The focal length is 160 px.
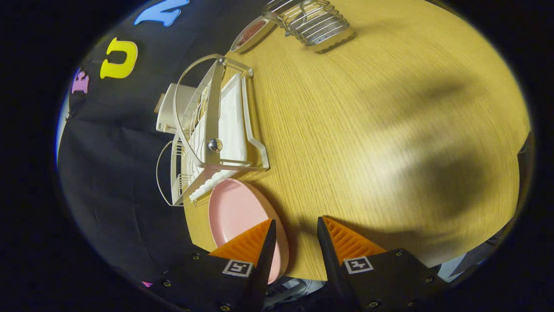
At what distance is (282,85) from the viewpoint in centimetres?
21.4

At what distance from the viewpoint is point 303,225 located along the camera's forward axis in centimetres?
15.2

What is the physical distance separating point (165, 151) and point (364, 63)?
1.16 meters

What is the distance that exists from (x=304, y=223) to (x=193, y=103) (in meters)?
0.37

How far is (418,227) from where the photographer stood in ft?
0.24

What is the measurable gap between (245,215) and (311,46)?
27.5 cm

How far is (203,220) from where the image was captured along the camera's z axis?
1.233 ft

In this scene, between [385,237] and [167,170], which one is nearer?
[385,237]

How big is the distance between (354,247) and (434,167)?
0.09 metres

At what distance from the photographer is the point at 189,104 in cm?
33.7

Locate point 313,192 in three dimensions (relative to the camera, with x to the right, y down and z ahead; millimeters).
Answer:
(34, 41, 152)

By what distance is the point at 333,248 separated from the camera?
8.3cm

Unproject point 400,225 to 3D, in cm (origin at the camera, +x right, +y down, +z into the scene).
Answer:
(9.1, 6.1, 8.6)

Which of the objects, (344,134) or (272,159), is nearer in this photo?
(344,134)

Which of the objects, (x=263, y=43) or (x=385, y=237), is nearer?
(x=385, y=237)

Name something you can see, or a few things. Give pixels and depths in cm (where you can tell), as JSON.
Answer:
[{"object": "white wire dish rack", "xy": [211, 130]}, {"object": "wooden counter", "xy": [371, 120], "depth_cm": 11.9}, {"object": "metal wire basket", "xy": [314, 21]}, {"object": "round pink plate", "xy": [236, 215], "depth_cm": 23.3}]

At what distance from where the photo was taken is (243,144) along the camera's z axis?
0.21 metres

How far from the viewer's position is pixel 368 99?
0.400 ft
